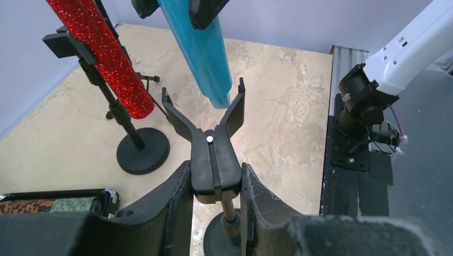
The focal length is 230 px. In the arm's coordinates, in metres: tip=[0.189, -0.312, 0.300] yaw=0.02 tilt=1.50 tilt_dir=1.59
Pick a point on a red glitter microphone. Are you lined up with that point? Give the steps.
Red glitter microphone: at (77, 13)
Where the gripper would land if it went straight down: (217, 167)
Error right in the picture ≈ -0.141 m
Error up in the picture ≈ 0.158 m
Picture right, in the arm's axes = (cos(yaw), sin(yaw)) = (cos(0.02), sin(0.02)) = (1.000, 0.020)
Picture up, in the arm's axes = (-sin(yaw), cos(yaw)) = (-0.020, 1.000)
Move = error right × picture right + error up × picture up = -0.141 × (1.000, 0.020) + 0.158 × (-0.020, 1.000) = (-0.144, 0.155) m
Target = tip + move = (0.189, -0.312) + (-0.144, 0.155) = (0.045, -0.157) m
Distance to move = √((-0.144)² + 0.155²) = 0.212 m
Lined up (within 0.02 m)? 0.212 ≥ 0.02, so no
